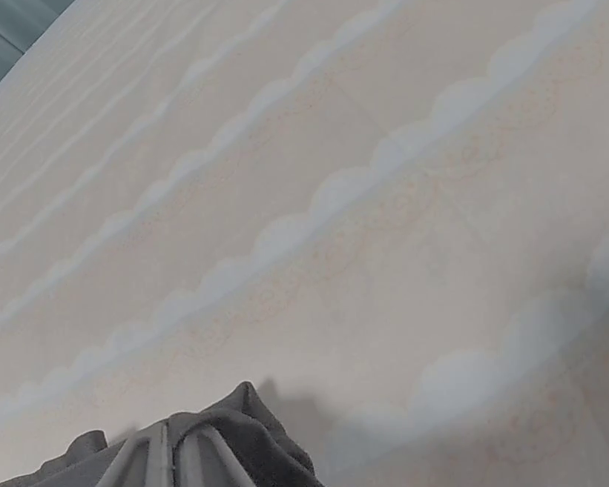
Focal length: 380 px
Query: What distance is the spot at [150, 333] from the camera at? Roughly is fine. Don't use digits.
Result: sixteen centimetres
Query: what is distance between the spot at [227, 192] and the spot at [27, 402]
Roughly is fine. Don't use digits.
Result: sixteen centimetres
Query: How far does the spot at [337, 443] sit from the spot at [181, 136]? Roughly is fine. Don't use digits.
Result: eighteen centimetres
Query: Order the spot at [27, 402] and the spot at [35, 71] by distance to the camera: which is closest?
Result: the spot at [27, 402]
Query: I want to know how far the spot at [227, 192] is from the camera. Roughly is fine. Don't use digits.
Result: seventeen centimetres
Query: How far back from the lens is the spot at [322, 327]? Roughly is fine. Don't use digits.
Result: thirteen centimetres
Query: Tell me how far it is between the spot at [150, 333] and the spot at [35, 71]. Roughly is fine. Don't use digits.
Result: seventy-four centimetres
